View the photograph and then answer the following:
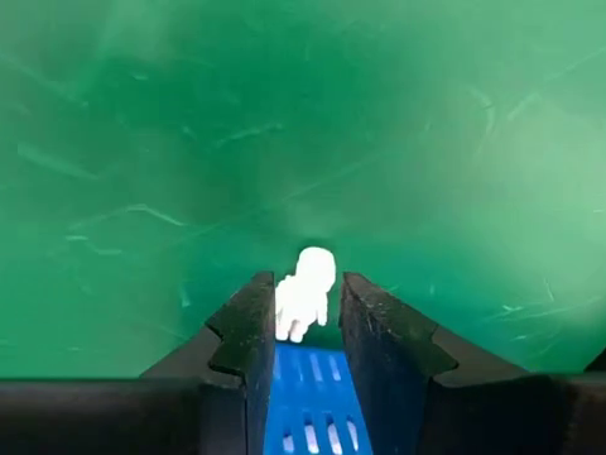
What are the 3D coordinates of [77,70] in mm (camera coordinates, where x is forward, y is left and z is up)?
(93, 53, 37)

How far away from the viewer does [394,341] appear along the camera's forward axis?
0.234 ft

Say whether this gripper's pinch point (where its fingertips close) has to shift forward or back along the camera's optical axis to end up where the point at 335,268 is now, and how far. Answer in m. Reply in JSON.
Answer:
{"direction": "forward", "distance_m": 0.027}

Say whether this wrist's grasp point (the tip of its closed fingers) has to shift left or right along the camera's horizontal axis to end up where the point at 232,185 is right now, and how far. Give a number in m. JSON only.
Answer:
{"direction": "left", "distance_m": 0.024}

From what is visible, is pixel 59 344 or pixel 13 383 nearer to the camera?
pixel 13 383

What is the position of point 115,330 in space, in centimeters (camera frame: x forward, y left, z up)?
(14.2, 6.6, -3.6)

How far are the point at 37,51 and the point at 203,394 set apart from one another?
9.3cm

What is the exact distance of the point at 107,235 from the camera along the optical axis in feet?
0.39

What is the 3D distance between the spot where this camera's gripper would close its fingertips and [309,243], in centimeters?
2.4

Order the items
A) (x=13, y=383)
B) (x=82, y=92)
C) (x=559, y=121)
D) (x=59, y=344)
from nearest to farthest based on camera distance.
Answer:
1. (x=13, y=383)
2. (x=82, y=92)
3. (x=559, y=121)
4. (x=59, y=344)

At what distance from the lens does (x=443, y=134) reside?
11.4 centimetres

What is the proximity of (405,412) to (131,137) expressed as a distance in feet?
0.29

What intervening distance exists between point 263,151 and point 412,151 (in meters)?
0.04

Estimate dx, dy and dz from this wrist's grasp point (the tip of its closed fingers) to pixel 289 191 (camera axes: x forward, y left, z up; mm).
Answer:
(9, 8, 28)

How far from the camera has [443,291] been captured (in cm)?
14.9

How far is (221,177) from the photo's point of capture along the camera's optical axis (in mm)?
114

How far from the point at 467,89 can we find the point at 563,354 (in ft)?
0.43

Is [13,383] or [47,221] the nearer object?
[13,383]

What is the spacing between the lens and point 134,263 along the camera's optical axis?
0.415 feet

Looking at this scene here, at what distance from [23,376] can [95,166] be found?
9.8 cm

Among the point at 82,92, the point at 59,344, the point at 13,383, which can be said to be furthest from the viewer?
the point at 59,344

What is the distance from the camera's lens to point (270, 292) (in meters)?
0.09

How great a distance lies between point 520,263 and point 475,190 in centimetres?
3.8

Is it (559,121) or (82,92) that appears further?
(559,121)

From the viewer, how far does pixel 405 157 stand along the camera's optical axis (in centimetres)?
11.7

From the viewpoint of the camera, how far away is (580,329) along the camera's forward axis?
0.17m

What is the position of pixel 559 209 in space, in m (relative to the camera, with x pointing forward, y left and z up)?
(0.134, -0.081, 0.006)
